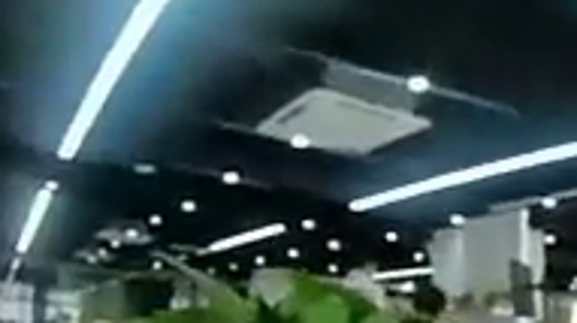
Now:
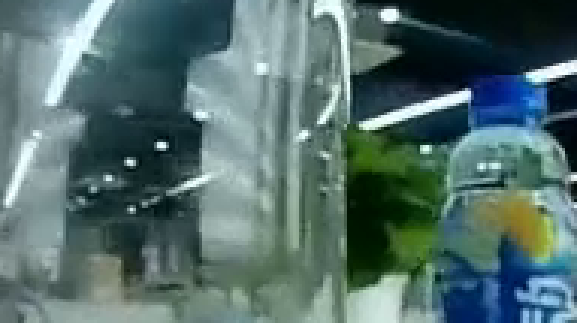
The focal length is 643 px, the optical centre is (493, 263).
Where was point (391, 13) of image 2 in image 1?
[419, 82]
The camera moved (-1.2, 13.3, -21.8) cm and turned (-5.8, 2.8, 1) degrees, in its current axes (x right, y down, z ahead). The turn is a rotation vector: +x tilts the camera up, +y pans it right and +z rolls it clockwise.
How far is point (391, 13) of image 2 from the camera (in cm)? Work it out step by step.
Same point in image 1: (419, 82)
Lens distortion: too large to triangulate
Estimated depth: about 388.8 cm
